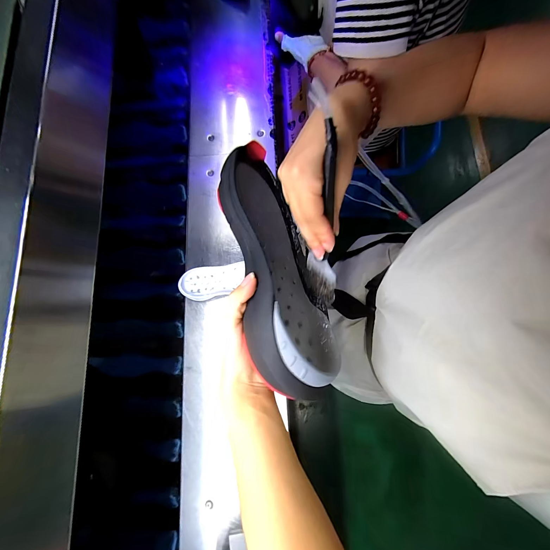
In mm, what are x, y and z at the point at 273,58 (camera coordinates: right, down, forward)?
(-4, -595, 739)

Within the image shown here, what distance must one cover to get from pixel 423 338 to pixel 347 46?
0.497 metres

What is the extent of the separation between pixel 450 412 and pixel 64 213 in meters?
0.655

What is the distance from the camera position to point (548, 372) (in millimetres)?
132

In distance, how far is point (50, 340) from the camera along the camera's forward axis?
1.764ft

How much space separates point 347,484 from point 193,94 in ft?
5.485

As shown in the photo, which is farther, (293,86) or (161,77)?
(293,86)

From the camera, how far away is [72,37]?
1.900ft

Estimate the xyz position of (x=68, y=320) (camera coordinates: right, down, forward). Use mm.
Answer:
(-439, 96, 572)

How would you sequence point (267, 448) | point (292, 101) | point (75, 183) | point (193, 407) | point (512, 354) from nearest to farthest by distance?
point (512, 354), point (267, 448), point (75, 183), point (193, 407), point (292, 101)

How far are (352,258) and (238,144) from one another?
1.443 feet

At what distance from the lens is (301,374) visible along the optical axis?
0.705ft

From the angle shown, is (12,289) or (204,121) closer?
(12,289)

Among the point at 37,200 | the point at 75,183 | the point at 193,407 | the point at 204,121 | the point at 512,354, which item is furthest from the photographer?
the point at 204,121

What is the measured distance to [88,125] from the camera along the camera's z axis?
62.1cm

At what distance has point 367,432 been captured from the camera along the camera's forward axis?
1.265 meters

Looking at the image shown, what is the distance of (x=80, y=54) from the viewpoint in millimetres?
601

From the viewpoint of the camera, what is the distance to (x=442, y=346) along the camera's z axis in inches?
7.76

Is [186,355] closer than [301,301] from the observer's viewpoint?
No

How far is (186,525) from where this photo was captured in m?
0.547

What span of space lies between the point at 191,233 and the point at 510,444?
0.646m

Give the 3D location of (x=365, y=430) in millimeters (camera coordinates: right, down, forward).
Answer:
(429, 738, 1277)

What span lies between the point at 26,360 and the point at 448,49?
79.4cm
